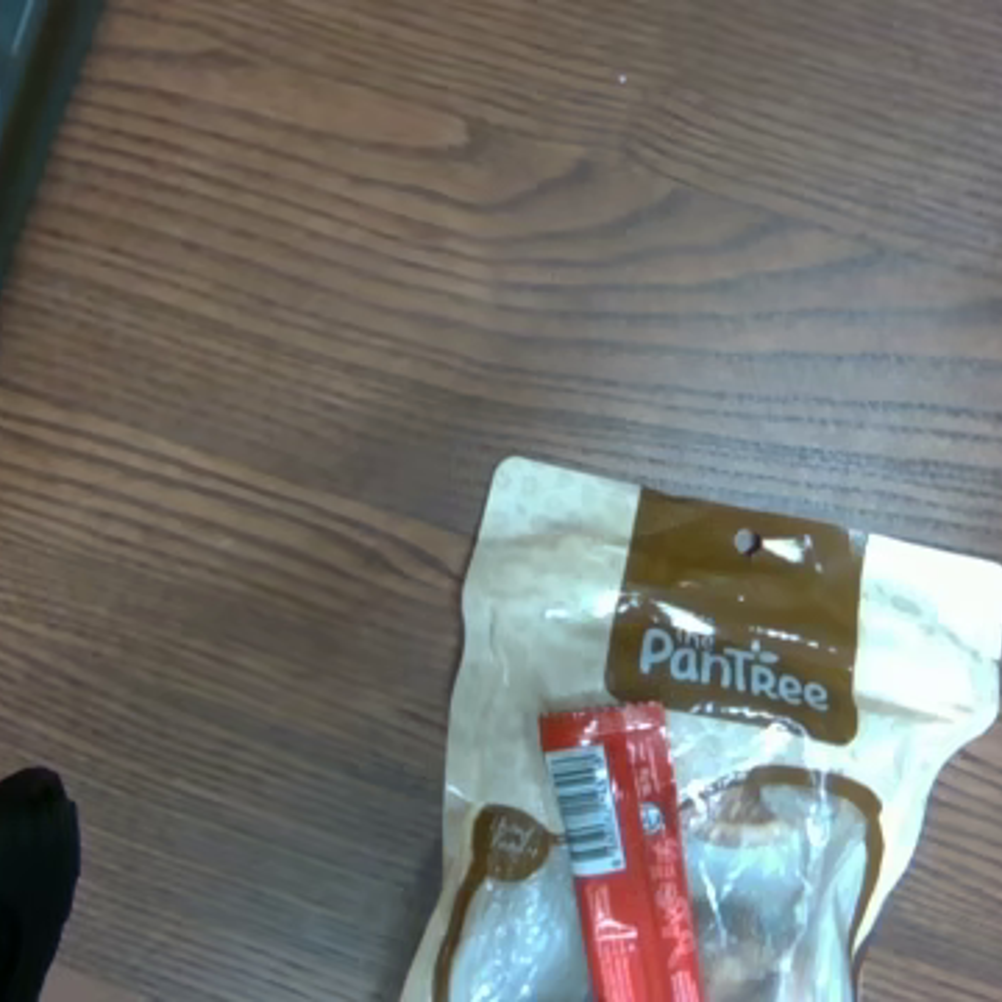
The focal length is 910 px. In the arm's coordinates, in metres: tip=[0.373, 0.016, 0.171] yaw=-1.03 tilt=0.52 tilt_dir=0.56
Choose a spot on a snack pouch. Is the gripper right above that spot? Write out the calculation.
Snack pouch: at (805, 630)
Spot straight below the gripper: (540, 661)
Gap right in the picture ≈ 0.075 m
Gap up in the picture ≈ 0.009 m
Picture right, in the arm's axes = (cos(yaw), sin(yaw)) = (cos(-1.03), sin(-1.03)) = (0.515, -0.857)
Picture up, in the arm's axes = (-sin(yaw), cos(yaw)) = (0.857, 0.515)
Move = gap right × picture right + gap up × picture up = 0.075 × (0.515, -0.857) + 0.009 × (0.857, 0.515) = (0.046, -0.060) m
Goal = tip + move = (0.373, 0.016) + (0.046, -0.060) = (0.419, -0.044) m
Distance to move = √(0.046² + (-0.060)²) = 0.076 m
Lined up (within 0.02 m)? 0.076 ≥ 0.02, so no
